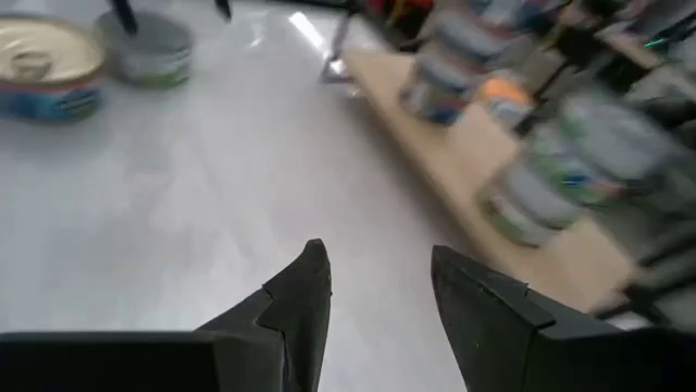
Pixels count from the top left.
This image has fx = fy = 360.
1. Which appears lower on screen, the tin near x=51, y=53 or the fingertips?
the fingertips
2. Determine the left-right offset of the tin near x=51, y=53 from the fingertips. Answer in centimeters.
24.4 cm left
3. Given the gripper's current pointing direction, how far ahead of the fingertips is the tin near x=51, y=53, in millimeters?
roughly 195 mm
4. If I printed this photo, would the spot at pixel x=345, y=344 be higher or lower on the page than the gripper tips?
lower
